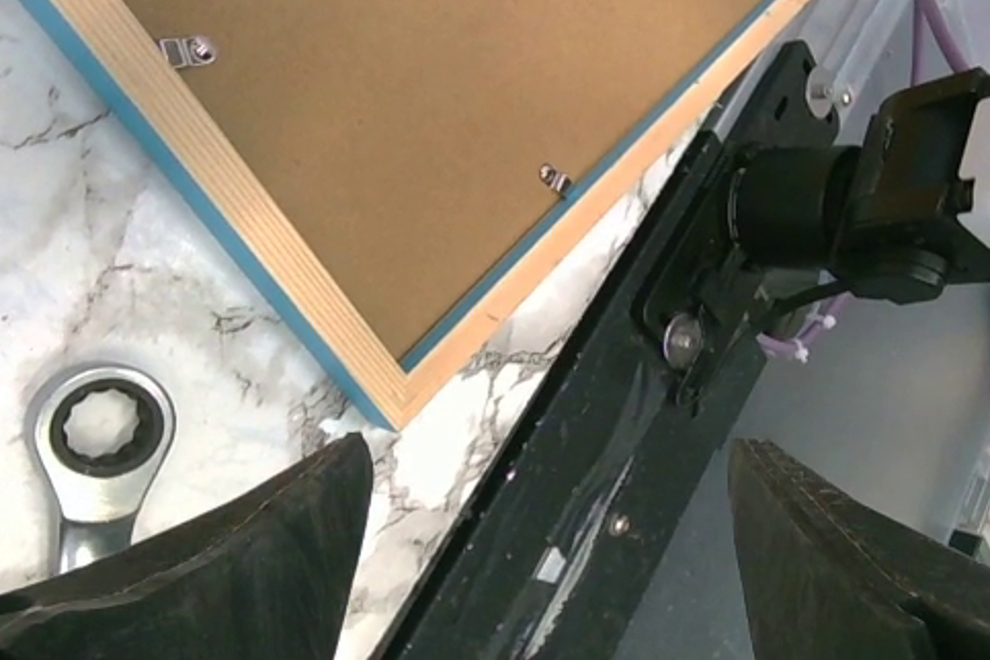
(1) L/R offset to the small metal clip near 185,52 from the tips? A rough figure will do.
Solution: 11 centimeters left
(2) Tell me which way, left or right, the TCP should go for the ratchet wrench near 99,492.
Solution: left
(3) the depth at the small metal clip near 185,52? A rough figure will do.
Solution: approx. 22 centimeters
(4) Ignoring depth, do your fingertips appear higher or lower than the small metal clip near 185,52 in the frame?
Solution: lower
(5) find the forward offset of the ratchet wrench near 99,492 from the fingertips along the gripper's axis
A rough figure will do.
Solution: approx. 3 centimeters
